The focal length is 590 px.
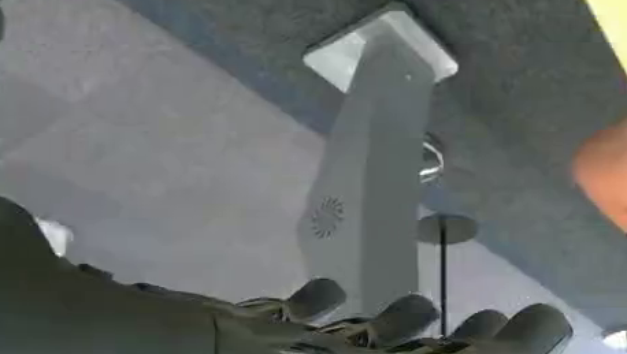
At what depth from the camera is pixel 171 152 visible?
2.10 metres

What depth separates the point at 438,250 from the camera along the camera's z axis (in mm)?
2599

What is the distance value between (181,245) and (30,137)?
0.90 m

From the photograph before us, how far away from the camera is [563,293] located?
3.03m

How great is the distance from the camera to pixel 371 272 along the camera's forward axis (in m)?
1.21

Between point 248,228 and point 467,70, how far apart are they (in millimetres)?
1326

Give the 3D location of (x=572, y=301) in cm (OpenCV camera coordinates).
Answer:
(144.2, 69.5, 312.8)

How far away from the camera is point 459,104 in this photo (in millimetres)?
1731

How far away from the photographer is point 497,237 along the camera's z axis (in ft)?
8.19

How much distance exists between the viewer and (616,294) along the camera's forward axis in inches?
118.09

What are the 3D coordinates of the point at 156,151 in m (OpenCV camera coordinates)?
(-0.526, -0.088, 2.110)

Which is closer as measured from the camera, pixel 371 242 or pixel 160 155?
pixel 371 242

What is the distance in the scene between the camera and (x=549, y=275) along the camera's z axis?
9.246 ft

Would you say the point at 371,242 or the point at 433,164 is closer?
the point at 371,242

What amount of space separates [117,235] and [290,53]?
1.53 meters

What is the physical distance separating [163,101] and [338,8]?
2.207ft

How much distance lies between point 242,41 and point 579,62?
0.90 m

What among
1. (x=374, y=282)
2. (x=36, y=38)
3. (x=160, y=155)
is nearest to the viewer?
(x=374, y=282)

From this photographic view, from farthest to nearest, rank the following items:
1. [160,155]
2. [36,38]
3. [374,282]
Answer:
[160,155] > [36,38] > [374,282]

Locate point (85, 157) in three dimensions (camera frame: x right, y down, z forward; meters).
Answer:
(-0.786, -0.066, 2.186)

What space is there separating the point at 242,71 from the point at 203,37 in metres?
0.16

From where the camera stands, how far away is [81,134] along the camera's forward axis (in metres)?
2.06
